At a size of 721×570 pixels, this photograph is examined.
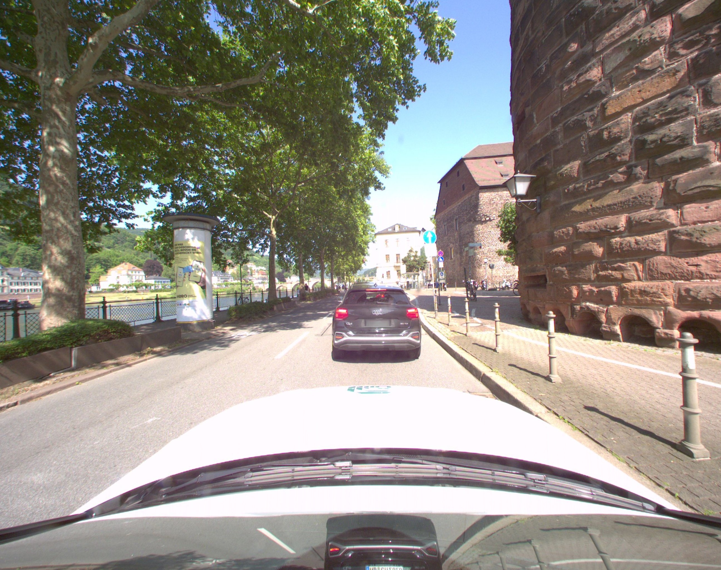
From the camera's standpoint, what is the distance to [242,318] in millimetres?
12525

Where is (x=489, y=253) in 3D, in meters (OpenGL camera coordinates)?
(17.76, 4.27, -38.55)

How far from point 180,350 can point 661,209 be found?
10.7 m

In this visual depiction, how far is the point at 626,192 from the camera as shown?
484 centimetres

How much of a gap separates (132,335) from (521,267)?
10.4m

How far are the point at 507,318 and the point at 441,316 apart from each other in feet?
7.31

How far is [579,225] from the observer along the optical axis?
5552 millimetres

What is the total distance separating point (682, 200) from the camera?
14.1ft

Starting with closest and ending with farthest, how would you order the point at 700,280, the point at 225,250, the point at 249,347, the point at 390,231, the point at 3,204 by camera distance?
the point at 700,280, the point at 249,347, the point at 3,204, the point at 225,250, the point at 390,231

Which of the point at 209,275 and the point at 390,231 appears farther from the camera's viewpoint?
the point at 390,231

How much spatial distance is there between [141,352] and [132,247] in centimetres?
1544

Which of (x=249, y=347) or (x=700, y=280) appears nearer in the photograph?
(x=700, y=280)

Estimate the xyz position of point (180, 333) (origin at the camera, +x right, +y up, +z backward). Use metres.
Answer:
(-5.72, -1.54, -8.32)

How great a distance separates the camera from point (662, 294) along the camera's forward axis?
4524 mm

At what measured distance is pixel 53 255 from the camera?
587cm

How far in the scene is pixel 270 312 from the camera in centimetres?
1682

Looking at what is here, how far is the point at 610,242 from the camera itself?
16.7 ft

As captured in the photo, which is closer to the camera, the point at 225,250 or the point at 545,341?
the point at 545,341

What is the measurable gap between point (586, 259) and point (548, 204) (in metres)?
1.59

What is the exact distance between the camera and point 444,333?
275 inches

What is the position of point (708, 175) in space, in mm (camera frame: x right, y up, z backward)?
(5184, 1615, -4084)

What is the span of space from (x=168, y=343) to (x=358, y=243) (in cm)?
2884

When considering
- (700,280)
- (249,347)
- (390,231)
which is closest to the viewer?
(700,280)
